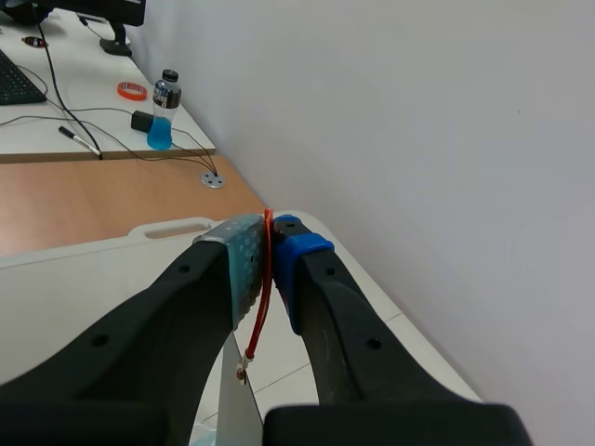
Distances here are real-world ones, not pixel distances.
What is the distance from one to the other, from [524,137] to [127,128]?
99.8cm

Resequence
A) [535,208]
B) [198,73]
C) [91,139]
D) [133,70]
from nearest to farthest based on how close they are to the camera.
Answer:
1. [535,208]
2. [91,139]
3. [198,73]
4. [133,70]

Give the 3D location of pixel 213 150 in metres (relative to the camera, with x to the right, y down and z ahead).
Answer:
(-0.282, -0.223, 1.146)

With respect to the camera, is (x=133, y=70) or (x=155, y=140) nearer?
(x=155, y=140)

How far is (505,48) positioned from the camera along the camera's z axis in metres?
0.539

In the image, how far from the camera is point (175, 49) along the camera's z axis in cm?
127.0

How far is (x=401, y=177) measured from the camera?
2.326 feet

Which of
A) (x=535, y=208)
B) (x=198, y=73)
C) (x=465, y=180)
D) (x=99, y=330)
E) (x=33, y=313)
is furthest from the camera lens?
(x=198, y=73)

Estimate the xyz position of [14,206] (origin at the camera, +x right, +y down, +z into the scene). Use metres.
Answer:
(-0.587, -0.029, 0.730)

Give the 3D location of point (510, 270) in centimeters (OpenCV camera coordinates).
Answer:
(34.0, 8.2, 59.0)

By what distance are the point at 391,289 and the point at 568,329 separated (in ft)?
1.028

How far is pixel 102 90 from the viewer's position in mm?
1159

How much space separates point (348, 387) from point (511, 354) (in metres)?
0.680

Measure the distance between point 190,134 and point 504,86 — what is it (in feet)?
2.974

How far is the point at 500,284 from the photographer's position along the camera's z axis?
606 mm

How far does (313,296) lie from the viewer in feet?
0.289

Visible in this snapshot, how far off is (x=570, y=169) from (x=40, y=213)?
3.122 ft

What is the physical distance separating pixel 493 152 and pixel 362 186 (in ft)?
0.896

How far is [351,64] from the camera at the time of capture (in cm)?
74.5

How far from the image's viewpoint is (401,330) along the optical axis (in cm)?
56.9

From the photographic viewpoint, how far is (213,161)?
1118 mm

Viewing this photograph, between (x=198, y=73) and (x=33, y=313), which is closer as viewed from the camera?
(x=33, y=313)

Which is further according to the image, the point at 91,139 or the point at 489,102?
the point at 91,139
